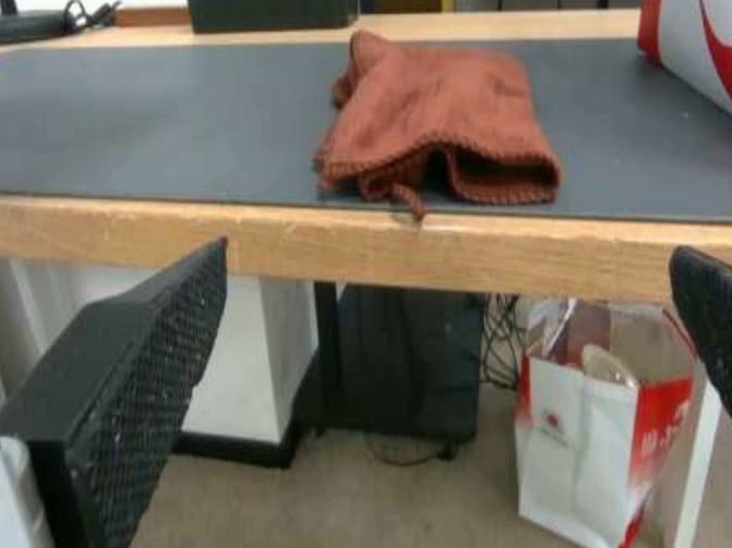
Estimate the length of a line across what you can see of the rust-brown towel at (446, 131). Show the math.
Actual span ~ 10.7 cm
Opposite edges: (334, 115), (551, 146)
Span in pixels = sqrt((551 - 334)**2 + (146 - 115)**2) = 219 px
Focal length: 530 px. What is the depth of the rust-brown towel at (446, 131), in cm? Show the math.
Distance from the camera = focal length * actual span / span in pixels = 530 * 10.7 / 219 = 25.9 cm
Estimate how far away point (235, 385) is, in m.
1.142
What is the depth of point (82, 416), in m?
0.073
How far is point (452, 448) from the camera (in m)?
1.160
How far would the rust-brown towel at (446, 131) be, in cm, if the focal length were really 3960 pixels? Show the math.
Distance from the camera = focal length * actual span / span in pixels = 3960 * 10.7 / 219 = 193.5 cm
